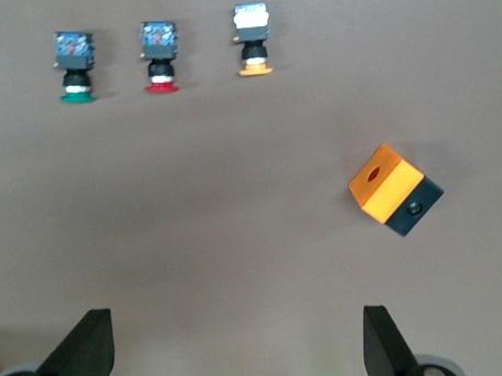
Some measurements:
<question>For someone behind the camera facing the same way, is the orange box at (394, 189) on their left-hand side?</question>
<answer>no</answer>
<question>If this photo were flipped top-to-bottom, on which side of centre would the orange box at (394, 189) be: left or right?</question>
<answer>right</answer>
